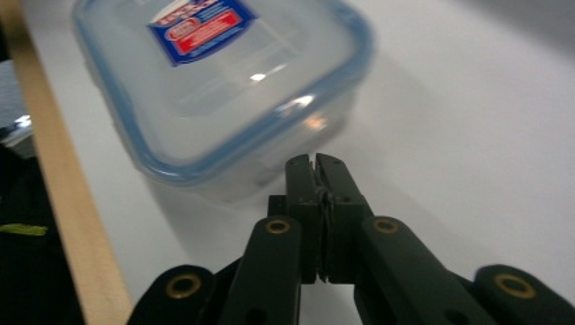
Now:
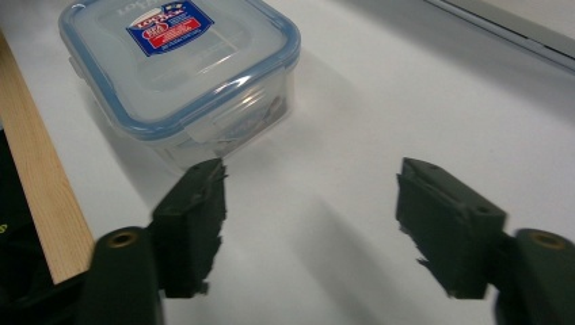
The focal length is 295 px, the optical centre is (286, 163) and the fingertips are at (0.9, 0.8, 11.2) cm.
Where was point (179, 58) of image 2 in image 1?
[216, 69]
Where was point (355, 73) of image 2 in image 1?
[432, 72]
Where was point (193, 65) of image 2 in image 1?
[235, 78]
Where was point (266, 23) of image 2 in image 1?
[328, 17]
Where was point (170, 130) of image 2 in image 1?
[206, 176]
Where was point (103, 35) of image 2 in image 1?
[121, 35]
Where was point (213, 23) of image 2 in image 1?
[257, 18]
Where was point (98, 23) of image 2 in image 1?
[115, 18]
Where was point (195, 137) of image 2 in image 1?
[239, 178]
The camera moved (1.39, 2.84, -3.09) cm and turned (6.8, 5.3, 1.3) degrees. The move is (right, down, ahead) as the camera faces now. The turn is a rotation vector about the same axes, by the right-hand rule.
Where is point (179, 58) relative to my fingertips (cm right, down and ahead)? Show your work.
Match in image 1: (216, 69)
Lens distortion: small
Without the rotation = (216, 69) rotated by (-6.8, -5.3, -1.3) degrees = (187, 106)
Disparity in y = 106 - 58 = 48 px
Pixels from centre = 106 - 163 = -57 px
Depth = (focal length * move down - pixels from centre * move ahead) / disparity = (295 * 2.84 - (-57) * (-3.09)) / 48 = (837.8 - 176.13) / 48 = 661.67 / 48 = 13.8 cm
Right of the camera = (x - centre x) * depth / focal length = (179 - 286) * 13.8 / 295 = -5.0 cm
Down from the camera = (y - centre y) * depth / focal length = (58 - 163) * 13.8 / 295 = -4.9 cm
Offset = (right, down, depth) - fingertips = (-5.0, -4.9, 13.8) - (0.9, 0.8, 11.2) = (-5.9, -5.7, 2.6) cm
Would the fingertips close on that exact spot? no
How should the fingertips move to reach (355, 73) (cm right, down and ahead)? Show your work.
Match in image 1: (432, 72)
Lens distortion: small
Without the rotation = (432, 72) rotated by (-6.8, -5.3, -1.3) degrees = (394, 109)
Disparity in x = 394 - 355 = 39 px
Pixels from centre = 394 - 286 = 108 px
Depth = (focal length * move right - pixels from centre * move ahead) / disparity = (295 * 1.39 - 108 * (-3.09)) / 39 = (410.05 - (-333.72)) / 39 = 743.77 / 39 = 19.1 cm
Right of the camera = (x - centre x) * depth / focal length = (355 - 286) * 19.1 / 295 = 4.5 cm
Down from the camera = (y - centre y) * depth / focal length = (73 - 163) * 19.1 / 295 = -5.8 cm
Offset = (right, down, depth) - fingertips = (4.5, -5.8, 19.1) - (0.9, 0.8, 11.2) = (3.6, -6.6, 7.9) cm
Would the fingertips close on that exact spot? no
